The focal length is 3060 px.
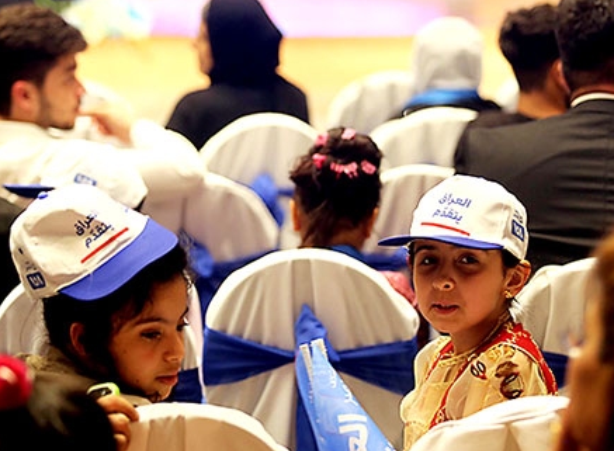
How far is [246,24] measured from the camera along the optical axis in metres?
11.5

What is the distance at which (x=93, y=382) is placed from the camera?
14.6 ft

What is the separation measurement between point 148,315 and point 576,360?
184 centimetres

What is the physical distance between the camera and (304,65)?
19.9 metres

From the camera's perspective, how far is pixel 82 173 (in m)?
6.92

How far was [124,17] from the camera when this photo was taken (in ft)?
63.7

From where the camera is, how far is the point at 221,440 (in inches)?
143

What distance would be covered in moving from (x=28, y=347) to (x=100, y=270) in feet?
4.43

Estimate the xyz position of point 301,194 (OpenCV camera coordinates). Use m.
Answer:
(-0.01, -0.07, 7.27)

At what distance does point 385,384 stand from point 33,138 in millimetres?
1874

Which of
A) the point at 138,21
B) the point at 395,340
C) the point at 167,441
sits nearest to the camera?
the point at 167,441

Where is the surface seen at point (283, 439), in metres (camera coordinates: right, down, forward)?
(-0.05, 0.44, 6.36)

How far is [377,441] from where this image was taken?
4.80 m

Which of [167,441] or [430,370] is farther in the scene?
[430,370]

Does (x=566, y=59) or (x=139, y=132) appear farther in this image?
(x=139, y=132)

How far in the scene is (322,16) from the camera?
20.6m

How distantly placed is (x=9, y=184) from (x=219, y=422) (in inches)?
150

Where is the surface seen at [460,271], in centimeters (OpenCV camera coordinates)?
(26, 8, 520)

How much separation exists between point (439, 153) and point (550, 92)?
1295 millimetres

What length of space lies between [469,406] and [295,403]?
1.37 metres

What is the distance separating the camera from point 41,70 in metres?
8.11

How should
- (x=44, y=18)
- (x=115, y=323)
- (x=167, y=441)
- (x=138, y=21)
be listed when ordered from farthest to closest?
(x=138, y=21) → (x=44, y=18) → (x=115, y=323) → (x=167, y=441)

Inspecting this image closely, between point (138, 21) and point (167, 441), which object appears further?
point (138, 21)
